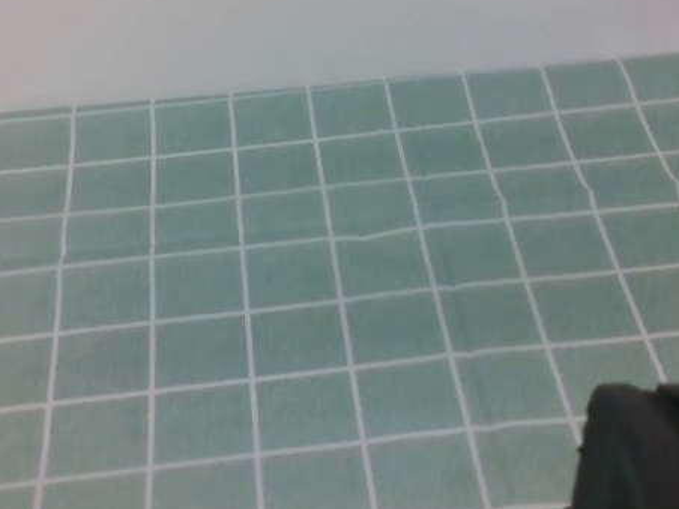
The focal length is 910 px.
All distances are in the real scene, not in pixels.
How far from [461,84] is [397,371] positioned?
0.799 ft

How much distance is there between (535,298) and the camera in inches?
20.94

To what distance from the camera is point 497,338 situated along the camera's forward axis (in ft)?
1.689

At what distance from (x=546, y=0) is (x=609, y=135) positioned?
98 millimetres

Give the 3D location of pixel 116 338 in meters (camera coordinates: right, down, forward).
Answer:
(-0.130, 0.049, 0.531)

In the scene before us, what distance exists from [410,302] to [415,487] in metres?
0.117

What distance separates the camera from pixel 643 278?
1.748 feet

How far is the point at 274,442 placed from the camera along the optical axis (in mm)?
477

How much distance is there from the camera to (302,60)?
614mm

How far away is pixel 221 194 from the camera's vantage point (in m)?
0.604

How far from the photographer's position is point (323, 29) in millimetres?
595

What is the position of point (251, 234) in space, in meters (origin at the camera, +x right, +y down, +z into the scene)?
(-0.056, -0.012, 0.579)

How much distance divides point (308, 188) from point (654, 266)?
21.8cm

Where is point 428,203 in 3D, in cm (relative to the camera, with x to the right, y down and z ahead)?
(5.7, -3.3, 58.5)

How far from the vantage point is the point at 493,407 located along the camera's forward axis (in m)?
0.485

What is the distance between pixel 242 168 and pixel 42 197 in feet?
0.449

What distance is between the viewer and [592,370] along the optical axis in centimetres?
49.6

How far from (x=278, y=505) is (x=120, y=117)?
1.107 ft
